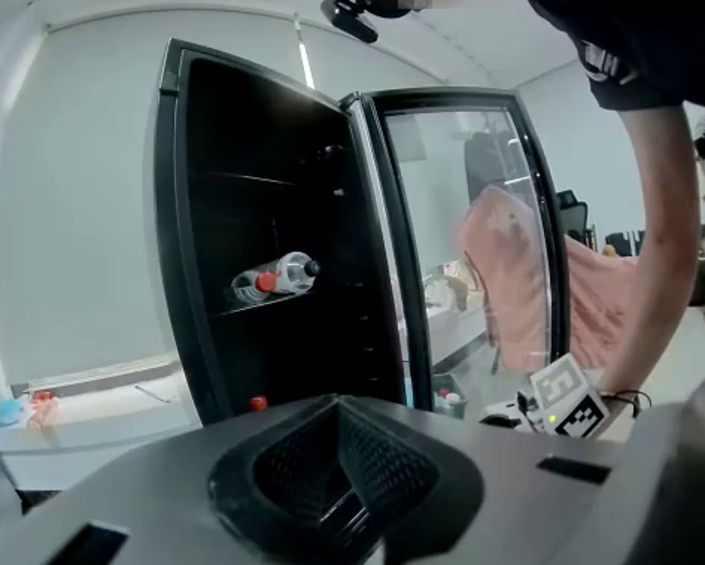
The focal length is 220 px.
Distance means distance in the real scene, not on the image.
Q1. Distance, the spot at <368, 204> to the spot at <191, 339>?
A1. about 0.39 metres

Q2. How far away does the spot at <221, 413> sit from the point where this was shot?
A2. about 0.19 metres

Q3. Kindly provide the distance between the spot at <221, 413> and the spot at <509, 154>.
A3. about 0.73 metres

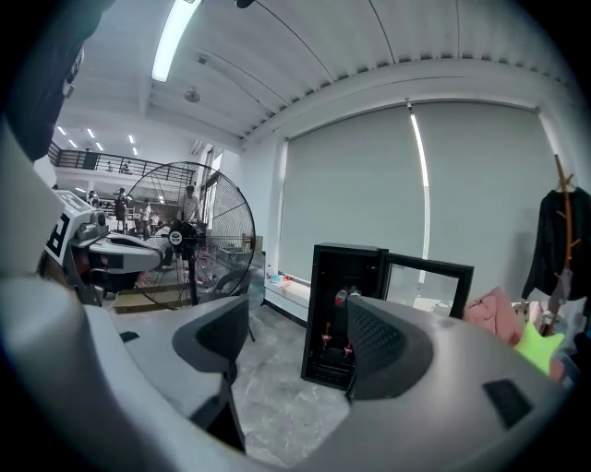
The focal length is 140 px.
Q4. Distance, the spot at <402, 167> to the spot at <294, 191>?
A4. about 1.43 metres

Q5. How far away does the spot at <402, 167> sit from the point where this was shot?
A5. about 1.12 metres

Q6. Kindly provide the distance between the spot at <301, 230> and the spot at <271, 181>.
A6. about 0.91 metres

